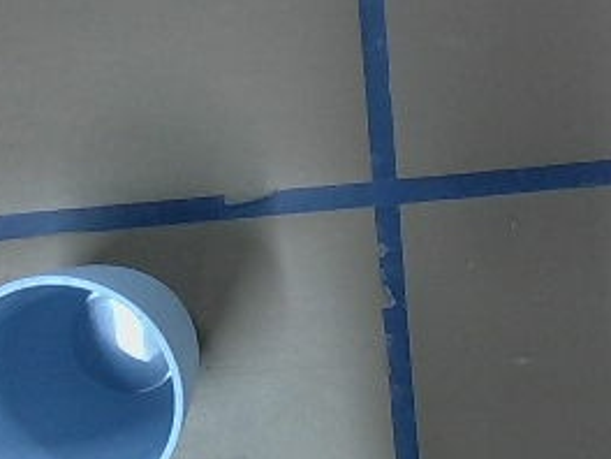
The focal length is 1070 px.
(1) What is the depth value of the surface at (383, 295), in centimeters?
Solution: 42.8 centimeters
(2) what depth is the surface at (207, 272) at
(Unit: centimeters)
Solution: 43.0 centimeters
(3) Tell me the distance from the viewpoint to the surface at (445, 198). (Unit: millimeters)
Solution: 424 millimeters
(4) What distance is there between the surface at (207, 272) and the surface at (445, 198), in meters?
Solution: 0.099 meters
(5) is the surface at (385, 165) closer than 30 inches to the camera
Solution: Yes
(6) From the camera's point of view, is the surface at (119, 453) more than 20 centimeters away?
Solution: Yes
